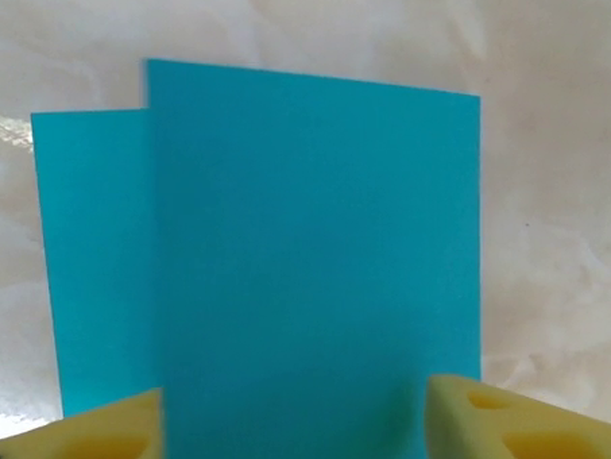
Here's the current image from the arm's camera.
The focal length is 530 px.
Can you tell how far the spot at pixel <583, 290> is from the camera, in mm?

135 millimeters

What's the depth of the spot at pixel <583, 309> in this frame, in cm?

13.6 centimeters

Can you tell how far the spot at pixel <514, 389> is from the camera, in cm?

13.5 centimeters

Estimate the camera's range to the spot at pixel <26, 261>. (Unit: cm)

10.6 centimeters

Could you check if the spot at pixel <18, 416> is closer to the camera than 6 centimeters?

no

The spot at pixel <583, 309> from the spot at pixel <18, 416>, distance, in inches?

5.3 inches

